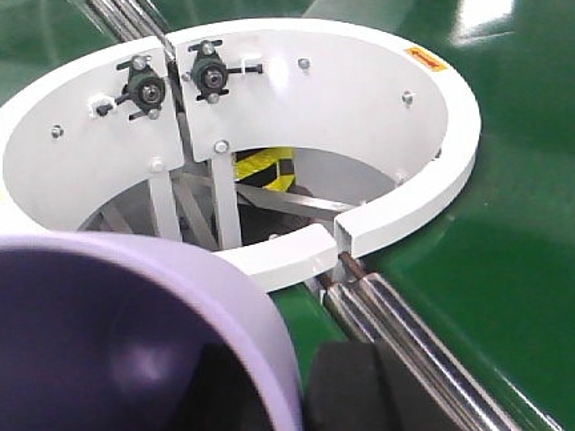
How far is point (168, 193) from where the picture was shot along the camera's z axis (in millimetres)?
1169

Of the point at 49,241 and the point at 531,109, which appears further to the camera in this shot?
the point at 531,109

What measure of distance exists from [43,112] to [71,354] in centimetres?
81.2

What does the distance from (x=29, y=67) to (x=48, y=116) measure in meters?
0.193

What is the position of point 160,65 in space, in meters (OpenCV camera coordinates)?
(-0.198, -0.234, 1.025)

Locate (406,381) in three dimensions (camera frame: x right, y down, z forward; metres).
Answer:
(0.019, 0.027, 0.107)

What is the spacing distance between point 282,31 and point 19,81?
16.47 inches

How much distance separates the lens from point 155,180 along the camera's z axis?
1.139 m

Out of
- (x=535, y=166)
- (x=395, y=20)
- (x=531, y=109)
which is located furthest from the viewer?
(x=395, y=20)

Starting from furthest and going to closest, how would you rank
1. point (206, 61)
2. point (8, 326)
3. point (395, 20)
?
point (395, 20) > point (206, 61) > point (8, 326)

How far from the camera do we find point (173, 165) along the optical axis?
1.144 m

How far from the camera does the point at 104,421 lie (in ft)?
0.565

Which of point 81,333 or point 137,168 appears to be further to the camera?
point 137,168

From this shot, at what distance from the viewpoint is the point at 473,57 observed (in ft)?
3.352

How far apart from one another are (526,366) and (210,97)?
693 millimetres

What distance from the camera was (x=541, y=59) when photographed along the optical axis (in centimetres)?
100.7

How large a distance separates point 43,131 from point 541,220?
65.5cm

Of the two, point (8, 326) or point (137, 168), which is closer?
point (8, 326)

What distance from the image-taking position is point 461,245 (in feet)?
2.288

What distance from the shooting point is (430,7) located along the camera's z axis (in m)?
1.172

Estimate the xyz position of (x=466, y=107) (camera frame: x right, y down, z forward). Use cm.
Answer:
(22.6, -13.8, 83.2)

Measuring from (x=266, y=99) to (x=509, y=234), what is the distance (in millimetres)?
536

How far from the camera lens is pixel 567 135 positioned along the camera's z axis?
0.846 meters
